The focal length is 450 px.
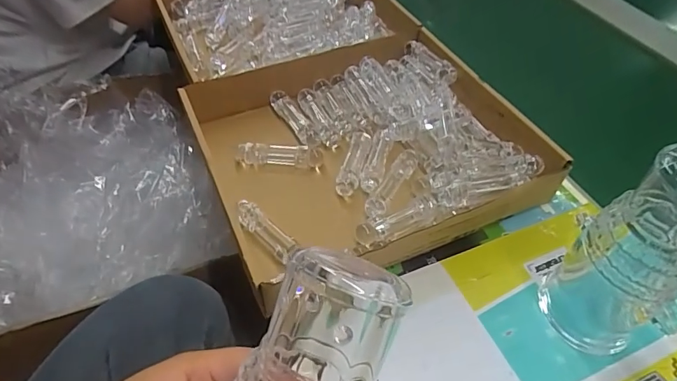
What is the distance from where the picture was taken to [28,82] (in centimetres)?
73.6

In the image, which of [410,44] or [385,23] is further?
[385,23]

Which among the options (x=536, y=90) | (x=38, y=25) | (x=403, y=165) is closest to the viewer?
(x=403, y=165)

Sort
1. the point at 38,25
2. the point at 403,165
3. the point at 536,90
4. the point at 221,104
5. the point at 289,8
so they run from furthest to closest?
the point at 536,90, the point at 38,25, the point at 289,8, the point at 221,104, the point at 403,165

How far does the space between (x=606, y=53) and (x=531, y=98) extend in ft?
0.50

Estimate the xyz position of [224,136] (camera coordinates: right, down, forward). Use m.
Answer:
(-0.125, -0.059, 0.499)

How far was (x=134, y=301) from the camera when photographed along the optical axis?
481 millimetres

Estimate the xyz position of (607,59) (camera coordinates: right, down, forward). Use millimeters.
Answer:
(477, -232, 802)

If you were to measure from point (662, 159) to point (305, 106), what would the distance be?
0.36m

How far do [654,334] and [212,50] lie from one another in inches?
23.05

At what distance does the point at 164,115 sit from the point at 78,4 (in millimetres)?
185

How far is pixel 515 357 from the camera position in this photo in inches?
14.36

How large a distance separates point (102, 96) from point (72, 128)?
0.09 meters

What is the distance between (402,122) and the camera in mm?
485

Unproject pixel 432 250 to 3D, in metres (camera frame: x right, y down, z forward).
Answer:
(0.088, 0.056, 0.423)

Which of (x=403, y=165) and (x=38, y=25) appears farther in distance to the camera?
(x=38, y=25)

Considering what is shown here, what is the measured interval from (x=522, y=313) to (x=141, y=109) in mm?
596

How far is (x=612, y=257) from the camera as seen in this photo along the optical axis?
30.4cm

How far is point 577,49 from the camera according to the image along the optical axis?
81.8cm

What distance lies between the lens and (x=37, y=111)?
65.0cm

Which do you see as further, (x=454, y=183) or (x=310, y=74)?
(x=310, y=74)

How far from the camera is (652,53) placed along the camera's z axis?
755 millimetres

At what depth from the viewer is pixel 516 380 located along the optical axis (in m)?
0.35
